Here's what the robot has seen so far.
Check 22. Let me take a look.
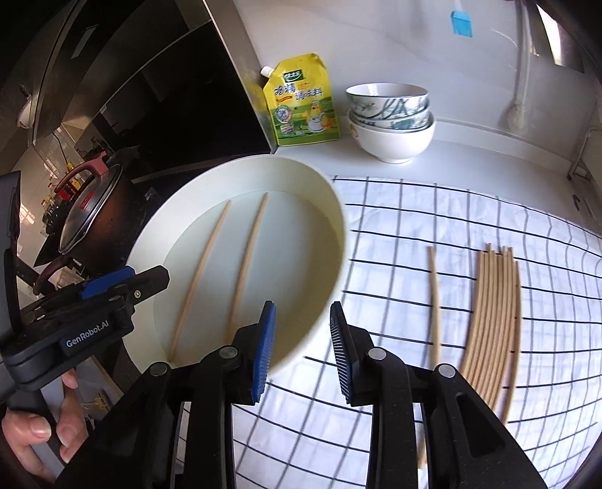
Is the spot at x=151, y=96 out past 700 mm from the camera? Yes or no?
no

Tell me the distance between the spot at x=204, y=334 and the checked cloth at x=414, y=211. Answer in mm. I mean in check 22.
Just about 285 mm.

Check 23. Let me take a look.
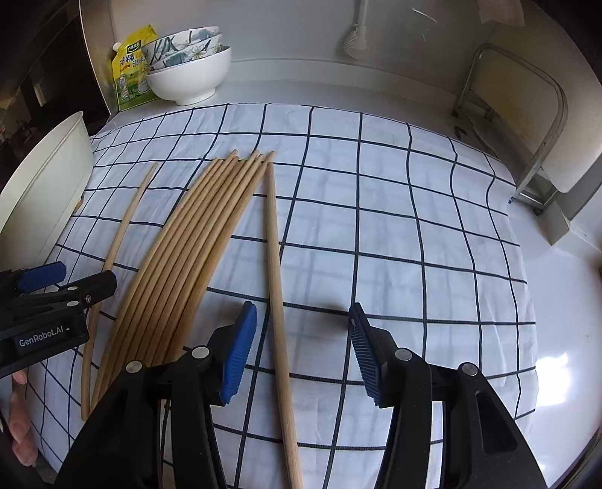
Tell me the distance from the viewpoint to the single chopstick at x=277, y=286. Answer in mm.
Roughly 130 mm from the viewpoint.

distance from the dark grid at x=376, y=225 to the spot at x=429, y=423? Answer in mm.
About 131 mm.

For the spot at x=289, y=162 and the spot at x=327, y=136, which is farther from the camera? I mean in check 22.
The spot at x=327, y=136 is deeper.

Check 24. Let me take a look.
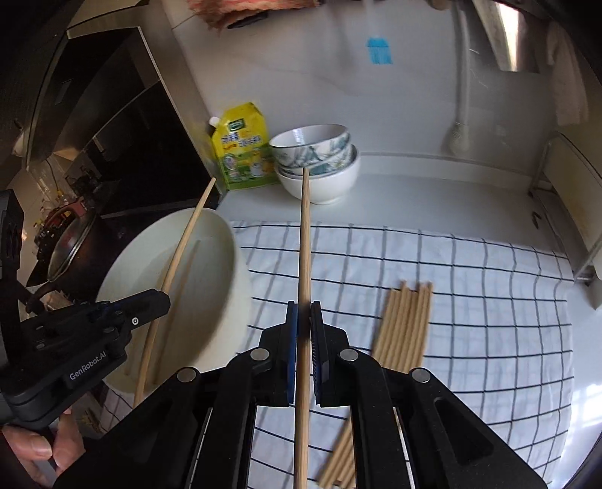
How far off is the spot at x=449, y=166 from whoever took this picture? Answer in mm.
The spot at x=449, y=166 sits about 335 mm away.

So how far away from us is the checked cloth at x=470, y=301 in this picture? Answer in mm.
That's 221 mm.

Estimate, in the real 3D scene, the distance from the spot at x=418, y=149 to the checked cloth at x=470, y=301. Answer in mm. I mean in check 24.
Somewhere around 274 mm.

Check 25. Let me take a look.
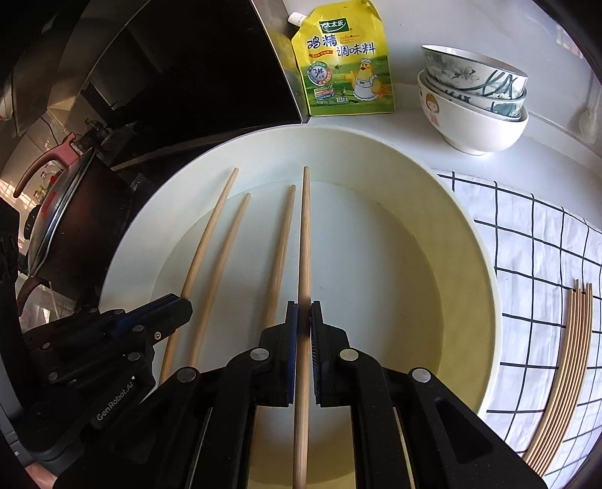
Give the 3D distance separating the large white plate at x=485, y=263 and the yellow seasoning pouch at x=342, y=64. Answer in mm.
Around 291 mm.

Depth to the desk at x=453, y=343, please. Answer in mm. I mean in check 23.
The desk at x=453, y=343 sits about 114 mm away.

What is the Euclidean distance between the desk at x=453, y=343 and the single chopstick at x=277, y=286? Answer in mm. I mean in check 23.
~115 mm

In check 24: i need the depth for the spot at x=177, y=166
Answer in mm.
408 mm from the camera.

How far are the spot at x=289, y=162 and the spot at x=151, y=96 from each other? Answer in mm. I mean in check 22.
Roughly 376 mm in a straight line.

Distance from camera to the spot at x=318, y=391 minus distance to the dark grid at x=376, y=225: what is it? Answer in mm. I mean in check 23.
Something like -50 mm.

